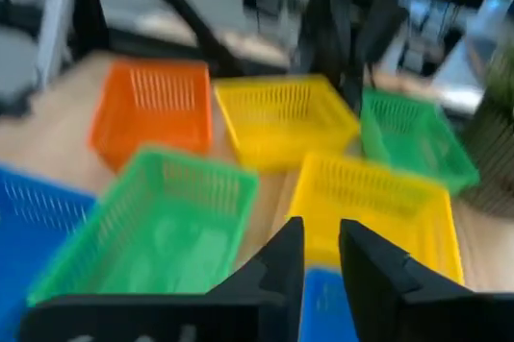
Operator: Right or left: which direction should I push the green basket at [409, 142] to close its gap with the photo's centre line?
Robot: left
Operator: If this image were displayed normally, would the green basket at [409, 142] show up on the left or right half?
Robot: right
